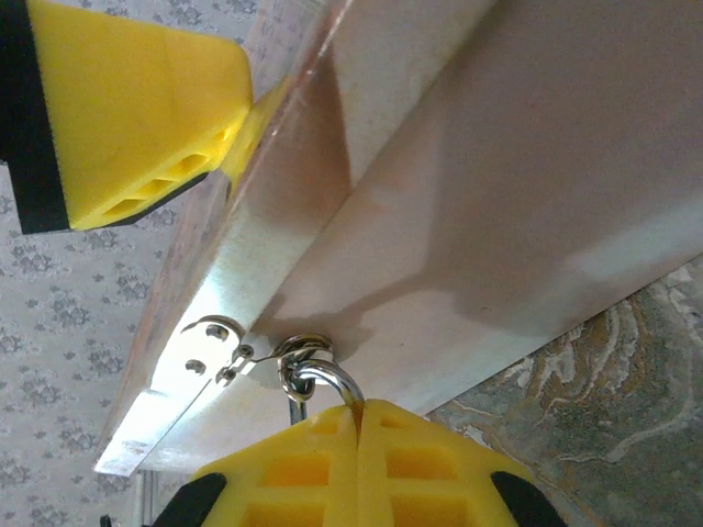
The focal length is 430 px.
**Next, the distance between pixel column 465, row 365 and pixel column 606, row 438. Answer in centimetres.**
3.5 centimetres

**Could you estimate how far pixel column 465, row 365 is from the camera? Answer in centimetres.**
11.4 centimetres

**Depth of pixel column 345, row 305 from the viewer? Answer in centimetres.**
9.0 centimetres

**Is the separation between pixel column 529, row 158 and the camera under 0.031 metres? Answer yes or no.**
no

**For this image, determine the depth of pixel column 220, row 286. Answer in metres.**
0.075 metres

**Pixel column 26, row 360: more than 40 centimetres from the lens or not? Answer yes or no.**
yes

